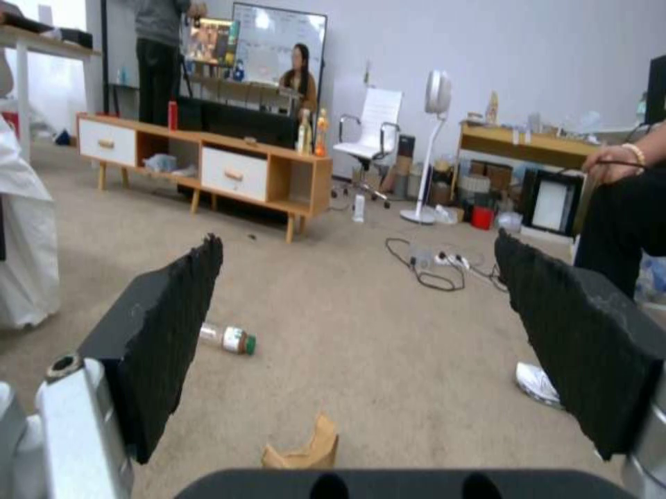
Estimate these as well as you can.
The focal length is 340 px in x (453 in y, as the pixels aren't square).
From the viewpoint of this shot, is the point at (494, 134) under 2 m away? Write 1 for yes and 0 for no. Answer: 0
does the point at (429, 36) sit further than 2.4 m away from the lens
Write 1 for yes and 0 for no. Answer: 1
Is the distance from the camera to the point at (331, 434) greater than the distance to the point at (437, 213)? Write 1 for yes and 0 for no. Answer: 0
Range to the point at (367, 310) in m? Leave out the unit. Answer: 1.38
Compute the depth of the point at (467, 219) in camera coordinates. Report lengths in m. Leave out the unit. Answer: 3.44
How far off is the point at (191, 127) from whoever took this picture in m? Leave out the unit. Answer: 2.25
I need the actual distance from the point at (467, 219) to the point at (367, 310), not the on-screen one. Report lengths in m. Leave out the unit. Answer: 2.44
